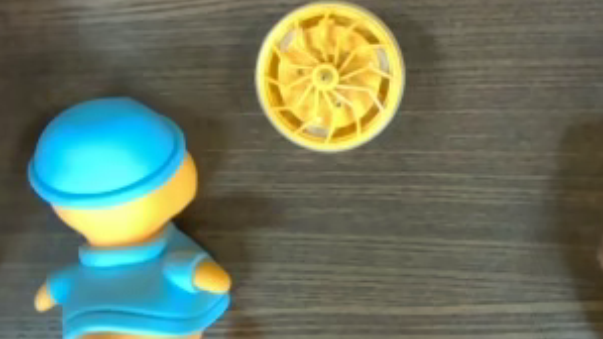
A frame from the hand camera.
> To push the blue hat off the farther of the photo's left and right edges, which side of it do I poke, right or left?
left
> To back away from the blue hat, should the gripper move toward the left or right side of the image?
right
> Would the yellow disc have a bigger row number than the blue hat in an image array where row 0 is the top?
no
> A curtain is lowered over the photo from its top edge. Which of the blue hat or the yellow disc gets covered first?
the yellow disc
